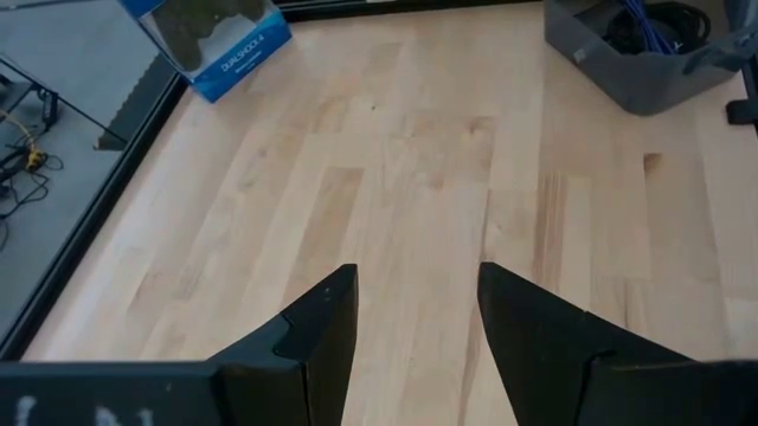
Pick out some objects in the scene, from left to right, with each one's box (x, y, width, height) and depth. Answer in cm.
- black cable: [0, 154, 64, 98]; 218.4 cm
- blue controller box: [121, 0, 170, 102]; 54.7 cm
- gray plastic bin: [545, 0, 213, 116]; 35.6 cm
- black cable: [604, 1, 107, 53]; 39.1 cm

